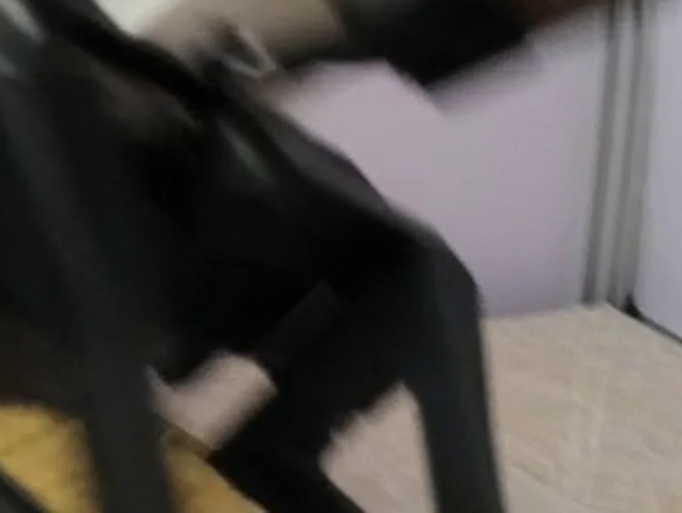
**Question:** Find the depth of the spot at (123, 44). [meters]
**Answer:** Depth: 0.186 m.

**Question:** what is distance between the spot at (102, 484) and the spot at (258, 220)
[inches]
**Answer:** It comes to 3.4 in.

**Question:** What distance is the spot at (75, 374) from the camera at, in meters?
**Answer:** 0.127 m or so.

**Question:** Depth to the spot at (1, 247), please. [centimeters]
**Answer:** About 13.3 cm from the camera.

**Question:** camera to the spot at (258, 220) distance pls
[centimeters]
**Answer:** It's roughly 20.3 cm from the lens.

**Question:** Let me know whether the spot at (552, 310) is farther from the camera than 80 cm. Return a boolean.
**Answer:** true

